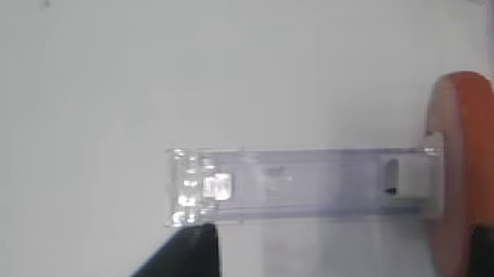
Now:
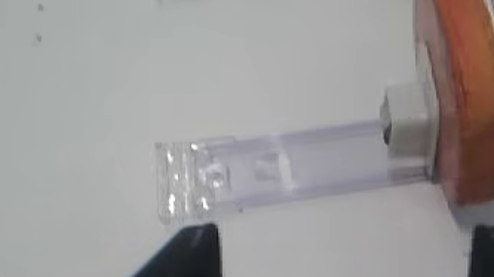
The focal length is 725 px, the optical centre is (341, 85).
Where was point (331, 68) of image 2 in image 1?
[344, 85]
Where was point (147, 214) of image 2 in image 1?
[157, 215]
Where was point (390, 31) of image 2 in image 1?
[407, 52]
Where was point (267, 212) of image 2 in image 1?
[268, 228]
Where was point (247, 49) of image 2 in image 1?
[262, 50]
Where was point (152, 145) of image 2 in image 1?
[161, 150]
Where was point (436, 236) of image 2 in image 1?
[415, 272]
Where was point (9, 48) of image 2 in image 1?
[16, 8]
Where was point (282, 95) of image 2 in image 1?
[293, 108]
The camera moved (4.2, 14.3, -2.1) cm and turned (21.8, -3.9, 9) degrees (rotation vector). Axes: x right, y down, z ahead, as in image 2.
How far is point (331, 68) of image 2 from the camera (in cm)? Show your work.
Same point in image 1: (344, 85)
Lens distortion: small
Corrected for the turn = (344, 85) rotated by (-21.8, 3.9, -9) degrees = (419, 370)
Shift in y = 370 - 68 = 302 px
Pixels from centre = 370 - 85 = 285 px
Depth = (focal length * move down - pixels from centre * move ahead) / shift = (725 * 14.3 - 285 * (-2.1)) / 302 = (10367.5 - (-598.5)) / 302 = 10966 / 302 = 36.3 cm
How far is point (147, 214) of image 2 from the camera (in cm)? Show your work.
Same point in image 1: (157, 215)
Lens distortion: small
Corrected for the turn = (157, 215) rotated by (-21.8, 3.9, -9) degrees = (233, 561)
Shift in y = 561 - 214 = 347 px
Pixels from centre = 561 - 85 = 476 px
Depth = (focal length * move down - pixels from centre * move ahead) / shift = (725 * 14.3 - 476 * (-2.1)) / 347 = (10367.5 - (-999.6)) / 347 = 11367.1 / 347 = 32.8 cm
